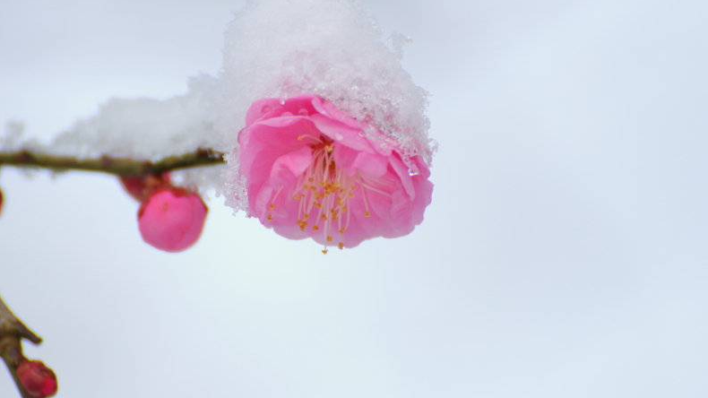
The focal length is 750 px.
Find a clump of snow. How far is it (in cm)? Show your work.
Position in the image: (265, 67)
Edges: (9, 145), (405, 42)
Apparent span = √((405 − 9)² + (145 − 42)²) = 409 px
True span ≈ 4.8 cm
Distance = focal length × true span / apparent span = 750 × 4.8 / 409 = 8.8 cm
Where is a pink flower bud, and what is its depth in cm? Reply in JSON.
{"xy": [172, 218], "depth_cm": 9.3}
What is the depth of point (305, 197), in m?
0.096
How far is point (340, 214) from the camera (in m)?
0.097
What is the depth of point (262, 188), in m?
0.087
